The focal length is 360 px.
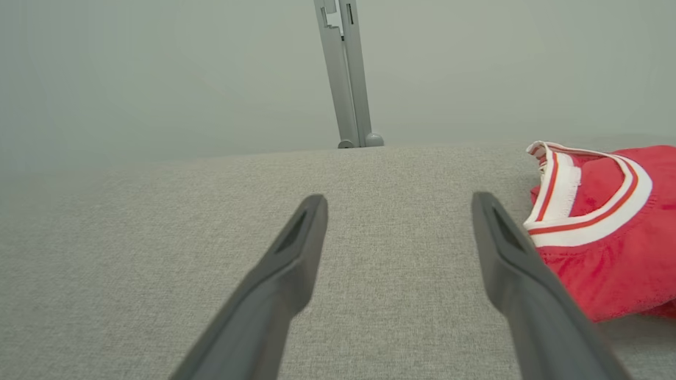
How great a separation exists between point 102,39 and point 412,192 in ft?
2.464

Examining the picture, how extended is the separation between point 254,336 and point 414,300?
0.648 ft

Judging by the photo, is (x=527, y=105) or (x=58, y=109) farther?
(x=58, y=109)

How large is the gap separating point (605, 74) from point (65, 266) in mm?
852

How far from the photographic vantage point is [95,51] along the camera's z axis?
78.6 cm

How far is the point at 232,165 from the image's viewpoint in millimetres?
491

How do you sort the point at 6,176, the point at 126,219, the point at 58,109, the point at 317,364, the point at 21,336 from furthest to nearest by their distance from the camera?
the point at 6,176 > the point at 58,109 > the point at 126,219 > the point at 21,336 > the point at 317,364

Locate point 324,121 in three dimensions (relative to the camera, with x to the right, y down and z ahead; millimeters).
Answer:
(-29, -147, 785)

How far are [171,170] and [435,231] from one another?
1.193 feet

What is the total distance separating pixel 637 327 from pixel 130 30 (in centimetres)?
89.8

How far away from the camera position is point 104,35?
2.500ft

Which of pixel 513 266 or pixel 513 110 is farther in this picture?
pixel 513 110

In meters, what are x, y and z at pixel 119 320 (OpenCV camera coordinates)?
(-0.159, 0.096, 0.288)

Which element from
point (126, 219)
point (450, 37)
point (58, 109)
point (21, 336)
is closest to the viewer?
point (21, 336)

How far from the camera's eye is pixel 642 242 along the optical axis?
0.595 ft

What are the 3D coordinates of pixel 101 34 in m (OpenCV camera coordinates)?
(-0.471, -0.313, 0.761)

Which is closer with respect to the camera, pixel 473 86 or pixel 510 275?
pixel 510 275

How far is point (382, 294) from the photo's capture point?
26.1cm

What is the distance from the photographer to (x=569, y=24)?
59.2 centimetres

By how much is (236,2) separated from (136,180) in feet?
1.279

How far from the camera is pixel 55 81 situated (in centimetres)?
84.4

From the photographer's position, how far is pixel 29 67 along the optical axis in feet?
2.738

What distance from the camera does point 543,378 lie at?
0.059 m
